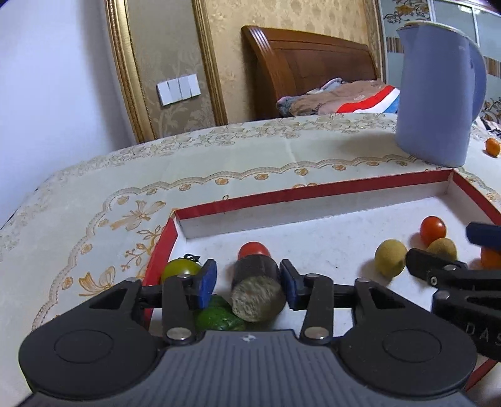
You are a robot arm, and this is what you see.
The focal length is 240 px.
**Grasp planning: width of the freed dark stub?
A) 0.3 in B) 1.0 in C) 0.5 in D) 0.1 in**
B

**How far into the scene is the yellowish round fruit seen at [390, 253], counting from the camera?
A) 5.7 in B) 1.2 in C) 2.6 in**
A

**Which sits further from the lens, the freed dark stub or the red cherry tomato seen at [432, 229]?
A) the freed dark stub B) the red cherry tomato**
B

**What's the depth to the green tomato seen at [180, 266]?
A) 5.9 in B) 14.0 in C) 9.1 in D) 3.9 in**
A

